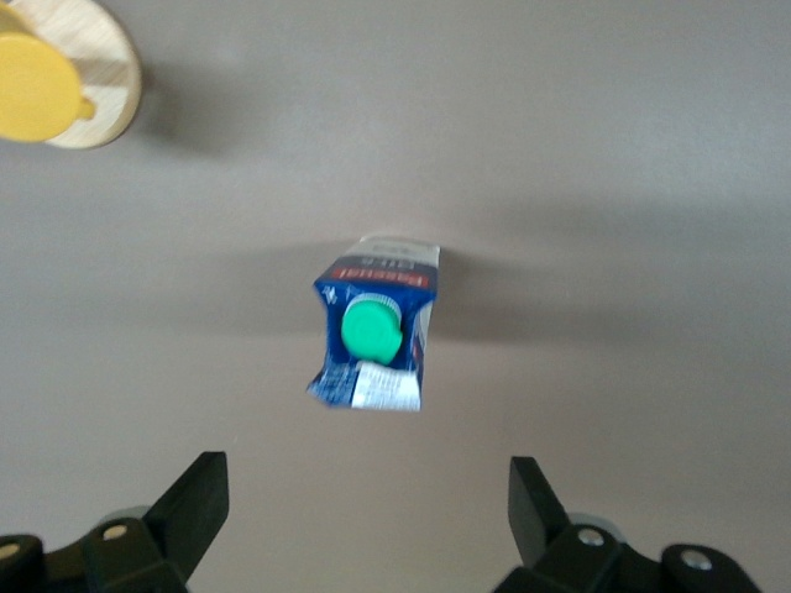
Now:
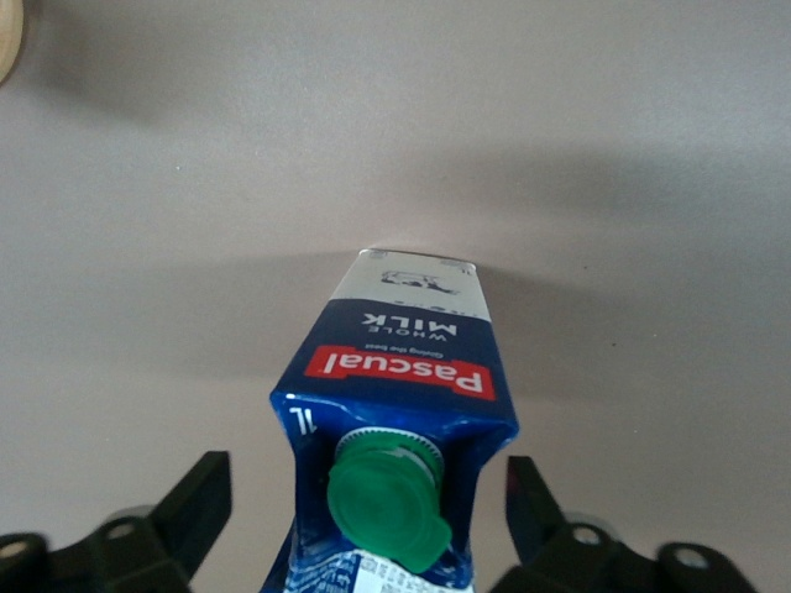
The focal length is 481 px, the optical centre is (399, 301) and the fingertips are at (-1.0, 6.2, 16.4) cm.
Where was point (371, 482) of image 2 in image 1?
[363, 319]
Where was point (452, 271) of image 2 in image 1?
[421, 246]
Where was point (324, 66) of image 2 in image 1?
[334, 117]
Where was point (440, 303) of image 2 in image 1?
[407, 256]
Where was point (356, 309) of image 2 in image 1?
[357, 257]
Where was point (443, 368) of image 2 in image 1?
[402, 276]
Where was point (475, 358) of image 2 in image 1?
[420, 273]
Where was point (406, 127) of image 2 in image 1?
[389, 156]
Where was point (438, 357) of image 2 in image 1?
[400, 275]
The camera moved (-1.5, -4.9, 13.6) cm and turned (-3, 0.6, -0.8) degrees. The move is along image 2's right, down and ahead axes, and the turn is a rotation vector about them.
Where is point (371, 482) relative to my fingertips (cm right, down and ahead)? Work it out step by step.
Match in image 1: (363, 319)
Lens distortion: small
Without the rotation = (363, 319) rotated by (3, -0.6, 0.8) degrees = (358, 293)
Parallax in y = 293 - 482 = -189 px
Pixels from centre = 293 - 301 = -8 px
Depth = (focal length * move down - pixels from centre * move ahead) / parallax = (481 * (-4.9) - (-8) * 13.6) / (-189) = (-2356.9 - (-108.8)) / (-189) = -2248.1 / (-189) = 11.9 cm
Right of the camera = (x - centre x) * depth / focal length = (371 - 399) * 11.9 / 481 = -0.7 cm
Down from the camera = (y - centre y) * depth / focal length = (482 - 301) * 11.9 / 481 = 4.5 cm
Offset = (right, down, depth) - fingertips = (-0.7, 4.5, 11.9) - (-1.0, 6.2, 16.4) = (0.3, -1.7, -4.5) cm
Between the fingers? no
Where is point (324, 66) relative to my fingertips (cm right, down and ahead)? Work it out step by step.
Match in image 1: (334, 117)
Lens distortion: small
Without the rotation = (334, 117) rotated by (3, -0.6, 0.8) degrees = (330, 86)
Parallax in y = 86 - 66 = 20 px
Pixels from centre = 86 - 301 = -215 px
Depth = (focal length * move down - pixels from centre * move ahead) / parallax = (481 * (-4.9) - (-215) * 13.6) / 20 = (-2356.9 - (-2924)) / 20 = 567.1 / 20 = 28.4 cm
Right of the camera: about -4.5 cm
Down from the camera: about -14.1 cm
Offset = (right, down, depth) - fingertips = (-4.5, -14.1, 28.4) - (-1.0, 6.2, 16.4) = (-3.5, -20.3, 12.0) cm
Between the fingers? no
